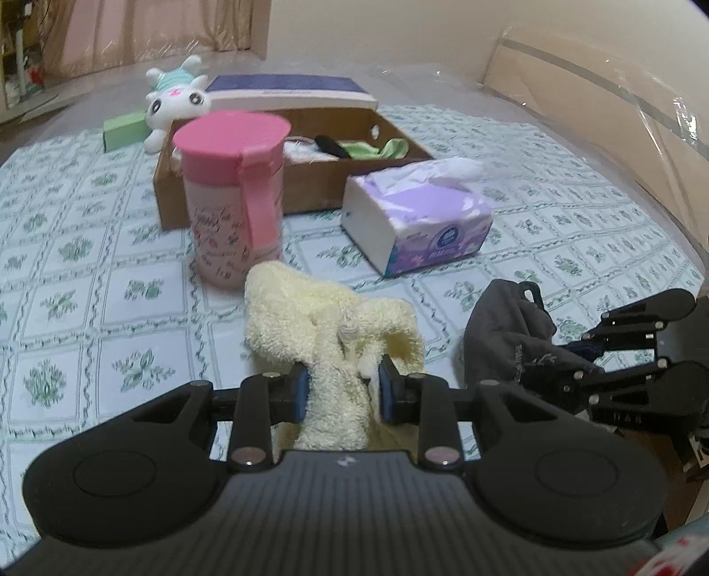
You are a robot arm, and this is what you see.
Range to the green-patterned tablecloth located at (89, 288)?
25 centimeters.
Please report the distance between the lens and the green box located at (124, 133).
47 centimeters.
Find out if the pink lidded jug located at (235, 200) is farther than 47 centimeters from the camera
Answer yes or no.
No.
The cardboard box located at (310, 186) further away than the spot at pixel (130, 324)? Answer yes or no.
Yes.
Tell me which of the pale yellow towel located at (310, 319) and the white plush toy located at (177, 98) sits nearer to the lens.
The pale yellow towel.
